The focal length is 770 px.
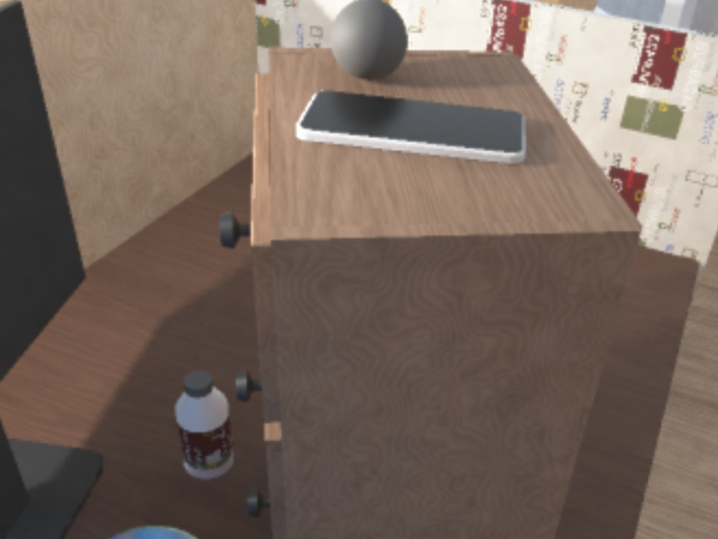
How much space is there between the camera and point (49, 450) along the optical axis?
3.040 feet

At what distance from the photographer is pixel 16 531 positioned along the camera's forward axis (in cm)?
83.3

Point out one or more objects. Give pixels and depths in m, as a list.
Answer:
- bottle (204, 426): 0.858 m

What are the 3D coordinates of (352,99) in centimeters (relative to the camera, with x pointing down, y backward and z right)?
(-12.2, -56.4, -0.3)

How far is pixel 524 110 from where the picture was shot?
58.1 centimetres

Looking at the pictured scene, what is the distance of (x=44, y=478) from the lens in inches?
35.10

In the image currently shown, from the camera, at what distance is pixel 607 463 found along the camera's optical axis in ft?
3.045

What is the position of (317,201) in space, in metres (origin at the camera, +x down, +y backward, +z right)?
(-0.039, -0.457, -0.023)

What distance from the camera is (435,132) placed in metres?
0.523

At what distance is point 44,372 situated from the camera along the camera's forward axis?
3.456 feet

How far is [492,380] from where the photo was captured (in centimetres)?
49.7
